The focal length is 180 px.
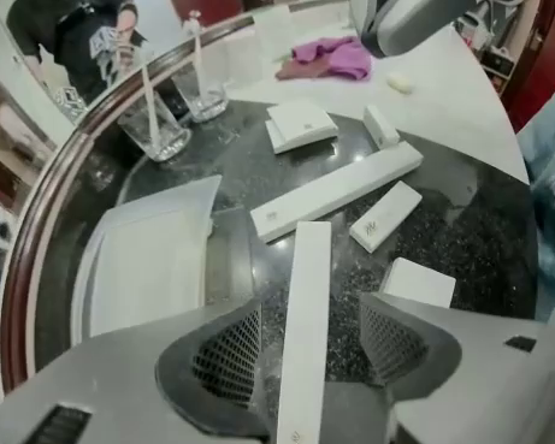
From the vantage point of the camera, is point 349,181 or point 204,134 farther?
point 204,134

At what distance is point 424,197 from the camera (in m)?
0.14

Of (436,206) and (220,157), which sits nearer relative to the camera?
(436,206)

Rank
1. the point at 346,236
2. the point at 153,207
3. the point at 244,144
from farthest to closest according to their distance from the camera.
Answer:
the point at 244,144 > the point at 153,207 > the point at 346,236

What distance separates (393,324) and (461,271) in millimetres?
121

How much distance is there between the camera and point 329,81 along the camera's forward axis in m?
0.28

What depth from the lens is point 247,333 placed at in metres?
0.08

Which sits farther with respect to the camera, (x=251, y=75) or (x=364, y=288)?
(x=251, y=75)

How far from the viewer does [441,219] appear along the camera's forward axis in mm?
131

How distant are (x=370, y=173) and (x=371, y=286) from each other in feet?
0.35

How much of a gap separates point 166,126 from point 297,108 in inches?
8.75

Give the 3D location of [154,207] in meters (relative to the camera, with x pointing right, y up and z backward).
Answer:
(-0.134, 0.014, -0.183)

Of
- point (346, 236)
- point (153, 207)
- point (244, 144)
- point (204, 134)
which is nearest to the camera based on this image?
point (346, 236)

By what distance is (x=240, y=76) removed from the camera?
33.8 cm

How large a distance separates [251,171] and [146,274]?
155 mm

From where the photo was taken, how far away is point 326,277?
135mm

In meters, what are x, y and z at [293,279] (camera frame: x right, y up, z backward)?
(0.012, -0.046, -0.140)

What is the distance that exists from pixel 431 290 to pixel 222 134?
0.33 metres

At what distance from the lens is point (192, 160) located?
0.26 meters

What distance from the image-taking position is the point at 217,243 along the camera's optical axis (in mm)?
185

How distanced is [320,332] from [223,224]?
138 millimetres

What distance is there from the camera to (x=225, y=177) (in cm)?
22.3

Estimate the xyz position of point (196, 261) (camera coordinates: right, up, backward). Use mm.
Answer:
(-64, -32, -141)
